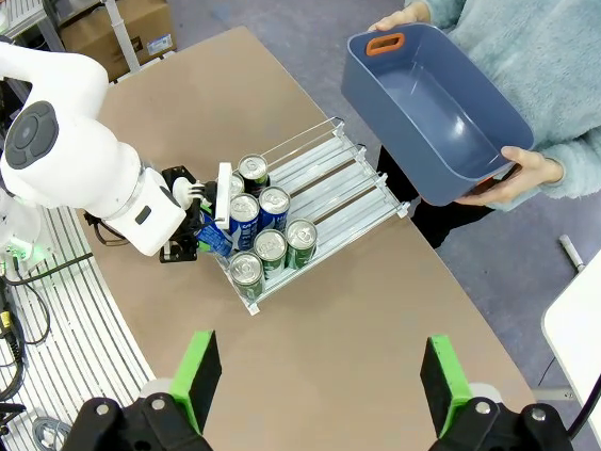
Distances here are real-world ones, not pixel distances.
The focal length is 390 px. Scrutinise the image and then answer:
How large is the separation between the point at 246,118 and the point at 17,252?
26.40 inches

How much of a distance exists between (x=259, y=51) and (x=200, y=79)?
0.17 meters

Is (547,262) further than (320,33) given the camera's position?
No

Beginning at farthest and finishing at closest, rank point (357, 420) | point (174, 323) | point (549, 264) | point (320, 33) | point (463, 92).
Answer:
point (320, 33)
point (549, 264)
point (174, 323)
point (357, 420)
point (463, 92)

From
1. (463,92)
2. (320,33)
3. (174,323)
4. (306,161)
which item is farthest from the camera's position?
(320,33)

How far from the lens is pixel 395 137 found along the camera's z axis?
0.53 m

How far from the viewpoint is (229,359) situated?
662 mm

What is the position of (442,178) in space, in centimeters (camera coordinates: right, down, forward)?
(19.1, -6.4, 49.0)

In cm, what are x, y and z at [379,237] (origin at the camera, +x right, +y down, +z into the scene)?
(15.9, 2.3, 76.0)

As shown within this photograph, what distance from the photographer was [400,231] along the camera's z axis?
2.514 feet

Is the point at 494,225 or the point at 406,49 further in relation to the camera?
the point at 494,225

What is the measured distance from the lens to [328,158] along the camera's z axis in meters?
0.81

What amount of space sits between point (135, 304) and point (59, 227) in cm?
39.3

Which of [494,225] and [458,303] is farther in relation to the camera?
[494,225]

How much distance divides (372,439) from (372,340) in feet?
0.62

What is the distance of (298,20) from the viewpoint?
2.16 meters

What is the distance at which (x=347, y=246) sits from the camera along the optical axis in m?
0.75

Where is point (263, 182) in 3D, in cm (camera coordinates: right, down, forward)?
(-6.6, -7.6, 68.0)

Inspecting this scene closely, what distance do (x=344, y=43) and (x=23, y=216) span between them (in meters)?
1.96

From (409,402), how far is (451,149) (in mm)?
463

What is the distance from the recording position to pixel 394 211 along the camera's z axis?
776 millimetres

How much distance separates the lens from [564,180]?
51.0cm

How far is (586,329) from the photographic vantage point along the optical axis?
2.361ft
